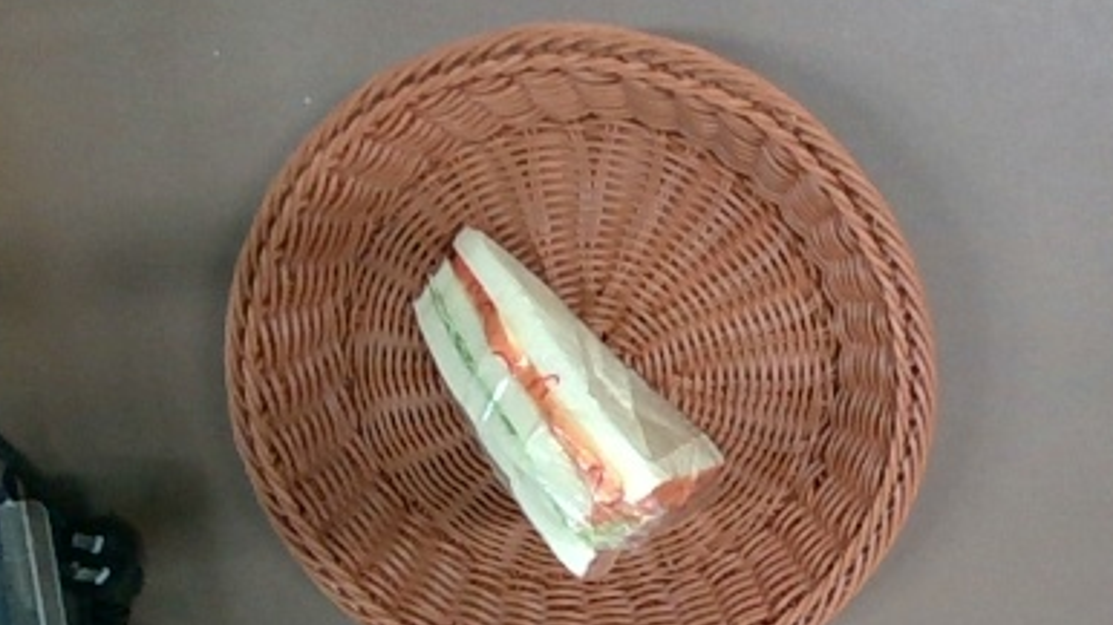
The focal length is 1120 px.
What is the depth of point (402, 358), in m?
0.498
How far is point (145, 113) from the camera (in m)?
0.485
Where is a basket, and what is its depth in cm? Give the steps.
Position in the image: (782, 205)
Endpoints: (226, 365), (935, 365)
Span in the image = 935 − 226 = 709 px
Physical span ≈ 29.0 cm
Depth = focal length × physical span / span in the image = 1120 × 29.0 / 709 = 45.8 cm
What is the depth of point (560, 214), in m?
0.474
